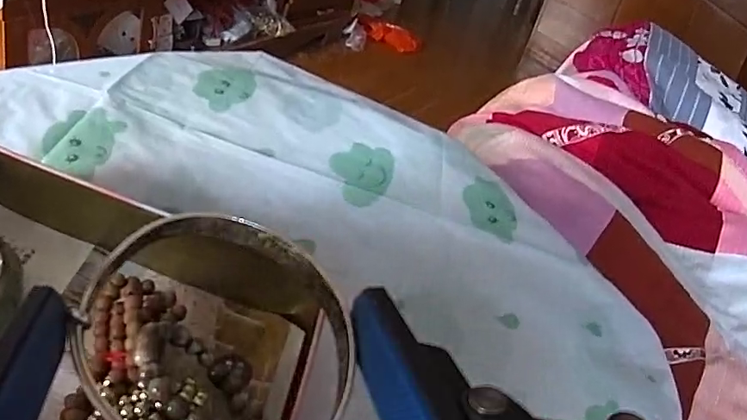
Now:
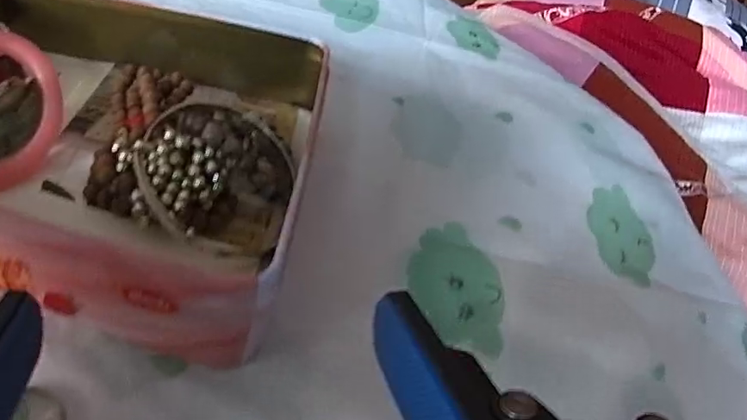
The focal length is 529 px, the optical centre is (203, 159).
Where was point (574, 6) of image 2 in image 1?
[592, 124]
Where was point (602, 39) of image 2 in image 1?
[617, 164]
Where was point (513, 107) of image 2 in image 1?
[520, 307]
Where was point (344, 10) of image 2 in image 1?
[355, 174]
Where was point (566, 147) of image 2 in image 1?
[569, 355]
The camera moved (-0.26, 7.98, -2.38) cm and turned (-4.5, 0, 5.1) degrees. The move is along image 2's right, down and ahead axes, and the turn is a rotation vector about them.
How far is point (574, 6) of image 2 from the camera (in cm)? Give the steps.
In image 1: (592, 124)
Lens distortion: too large to triangulate
Estimated depth ≈ 62.2 cm
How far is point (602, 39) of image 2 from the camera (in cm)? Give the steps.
In image 1: (617, 164)
Lens distortion: too large to triangulate
Estimated depth ≈ 55.2 cm
